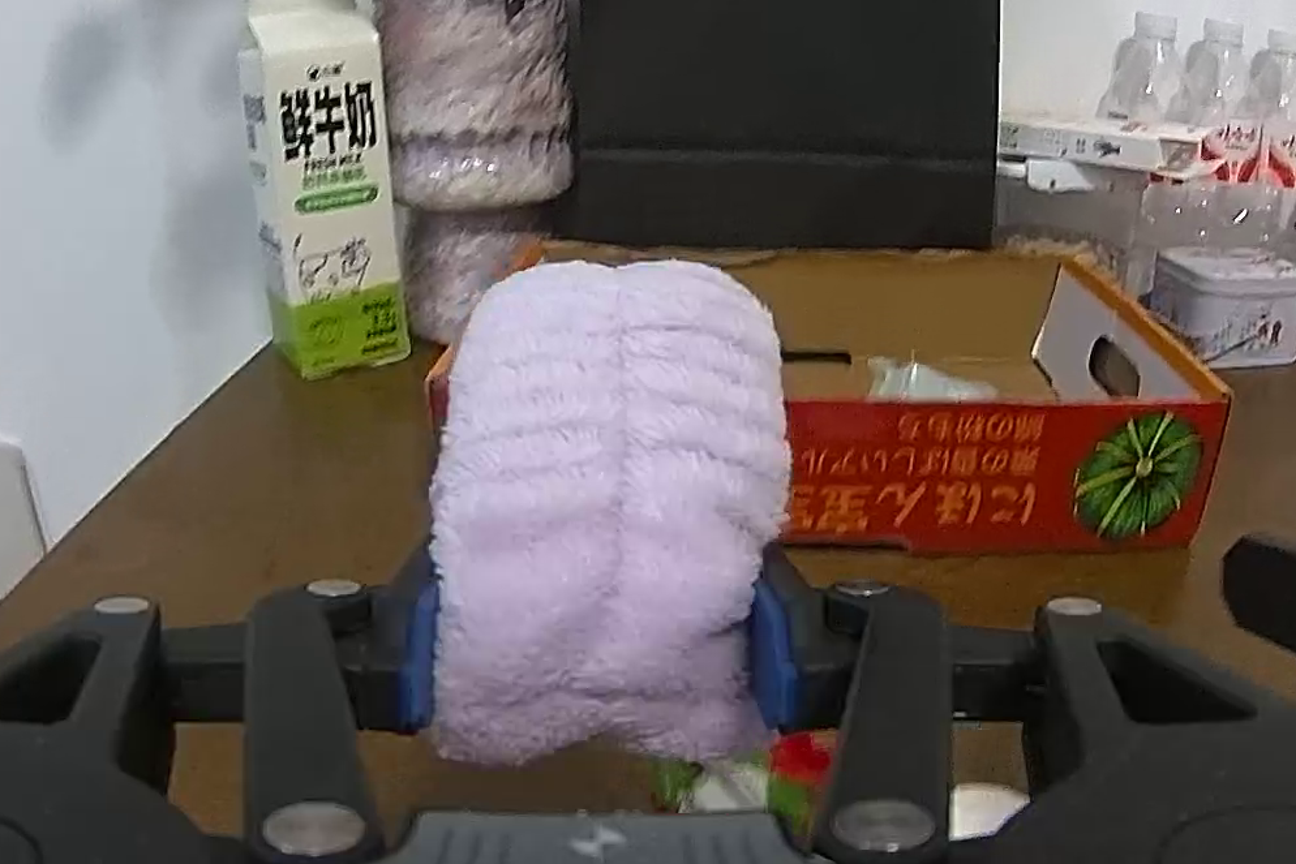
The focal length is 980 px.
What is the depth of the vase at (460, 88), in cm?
59.0
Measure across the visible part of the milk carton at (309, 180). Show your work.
Real size ≈ 8.0 cm
Edges: (255, 186), (388, 172)
Size in the image = √((388 - 255)² + (186 - 172)²) = 134 px
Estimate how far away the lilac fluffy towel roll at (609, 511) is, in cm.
13.4
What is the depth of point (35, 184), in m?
0.733
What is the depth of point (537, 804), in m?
0.255
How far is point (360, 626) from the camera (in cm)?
10.6
